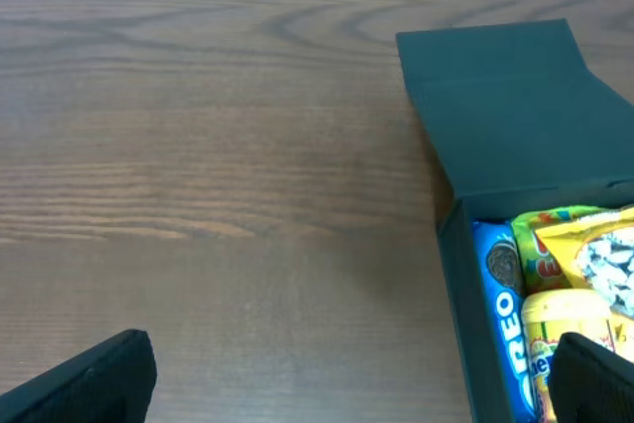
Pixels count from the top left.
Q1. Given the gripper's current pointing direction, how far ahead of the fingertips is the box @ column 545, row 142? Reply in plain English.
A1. I'd say 281 millimetres.

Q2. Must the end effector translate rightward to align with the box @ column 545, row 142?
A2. Yep

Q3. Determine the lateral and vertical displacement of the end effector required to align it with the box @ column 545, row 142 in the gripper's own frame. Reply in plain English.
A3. Move the gripper 168 millimetres right and 44 millimetres down.

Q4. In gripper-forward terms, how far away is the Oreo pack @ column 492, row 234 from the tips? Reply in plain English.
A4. Roughly 227 millimetres ahead of the tips.

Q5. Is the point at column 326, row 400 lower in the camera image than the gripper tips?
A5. Yep.

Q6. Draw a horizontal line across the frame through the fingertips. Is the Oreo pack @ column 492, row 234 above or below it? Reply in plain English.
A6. The Oreo pack @ column 492, row 234 appears above the fingertips in the frame.

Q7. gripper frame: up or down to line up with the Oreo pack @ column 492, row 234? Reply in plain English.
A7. Move down.

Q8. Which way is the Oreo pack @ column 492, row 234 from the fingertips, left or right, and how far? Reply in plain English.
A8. That's 115 millimetres right.

